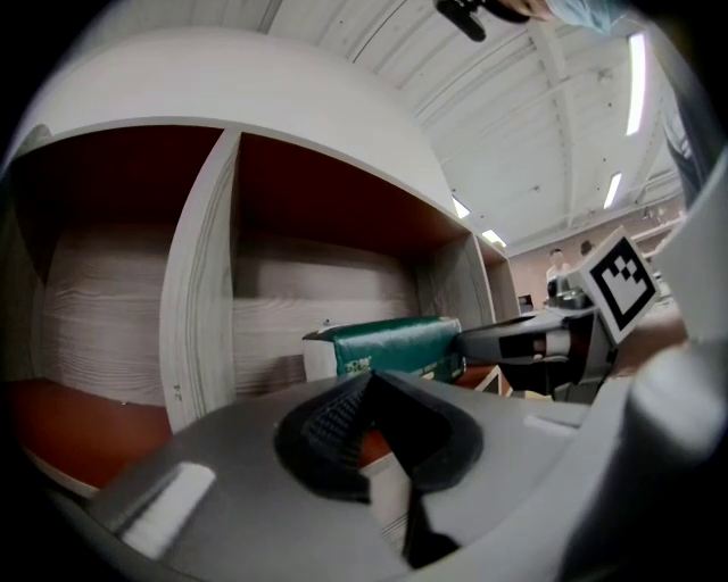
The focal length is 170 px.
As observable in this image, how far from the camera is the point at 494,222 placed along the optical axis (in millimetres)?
2845

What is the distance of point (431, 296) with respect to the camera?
298 mm

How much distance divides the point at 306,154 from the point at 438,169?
765 mm

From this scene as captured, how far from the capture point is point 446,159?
158.9 centimetres

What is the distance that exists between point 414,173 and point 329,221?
446 millimetres

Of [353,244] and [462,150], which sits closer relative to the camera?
[353,244]

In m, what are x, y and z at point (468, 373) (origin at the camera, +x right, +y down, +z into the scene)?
(0.140, 0.114, 0.199)

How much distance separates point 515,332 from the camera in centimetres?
10.7

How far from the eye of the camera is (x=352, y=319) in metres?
0.238

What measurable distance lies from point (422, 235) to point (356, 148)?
11.48 inches

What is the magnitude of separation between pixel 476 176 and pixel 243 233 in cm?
270.2

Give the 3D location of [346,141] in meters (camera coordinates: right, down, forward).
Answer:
(-0.043, -0.344, 0.323)

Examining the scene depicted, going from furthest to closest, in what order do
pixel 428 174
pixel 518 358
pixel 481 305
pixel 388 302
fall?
pixel 428 174 → pixel 388 302 → pixel 481 305 → pixel 518 358

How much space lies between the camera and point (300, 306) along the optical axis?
203 mm

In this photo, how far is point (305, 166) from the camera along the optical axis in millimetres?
114

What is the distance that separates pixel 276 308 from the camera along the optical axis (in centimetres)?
18.6

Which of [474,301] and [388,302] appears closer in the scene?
[474,301]
